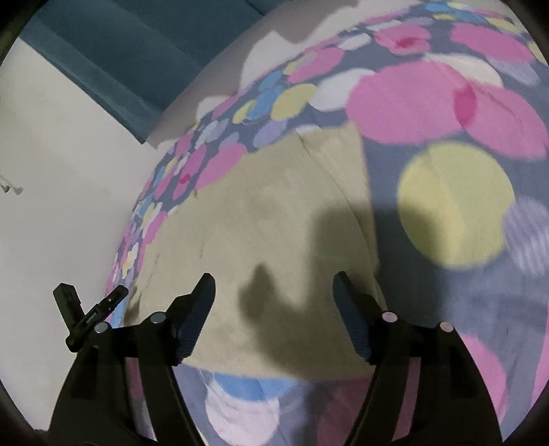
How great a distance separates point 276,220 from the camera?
205 mm

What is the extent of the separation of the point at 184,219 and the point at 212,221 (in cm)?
11.4

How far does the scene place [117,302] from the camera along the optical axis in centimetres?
27.5

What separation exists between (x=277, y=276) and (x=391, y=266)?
3.53 inches

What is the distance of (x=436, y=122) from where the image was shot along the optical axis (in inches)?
5.29

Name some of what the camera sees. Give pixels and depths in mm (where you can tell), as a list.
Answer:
- bedspread (446, 206): 108 mm
- white wall (51, 172)

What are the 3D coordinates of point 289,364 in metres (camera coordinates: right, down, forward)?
(0.010, 0.098, 0.121)

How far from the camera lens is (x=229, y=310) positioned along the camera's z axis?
18.2 centimetres

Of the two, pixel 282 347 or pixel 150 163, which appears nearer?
pixel 282 347

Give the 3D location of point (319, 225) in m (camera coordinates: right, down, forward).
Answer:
(0.036, 0.003, 0.167)

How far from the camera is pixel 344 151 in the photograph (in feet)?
0.632

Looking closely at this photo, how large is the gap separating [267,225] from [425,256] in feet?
0.479

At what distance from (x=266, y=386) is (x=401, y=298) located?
0.374ft

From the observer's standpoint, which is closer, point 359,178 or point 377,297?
point 377,297

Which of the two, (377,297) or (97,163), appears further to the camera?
(97,163)

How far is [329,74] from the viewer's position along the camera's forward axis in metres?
0.298

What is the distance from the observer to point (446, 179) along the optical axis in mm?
115

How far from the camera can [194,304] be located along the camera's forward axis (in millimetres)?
87
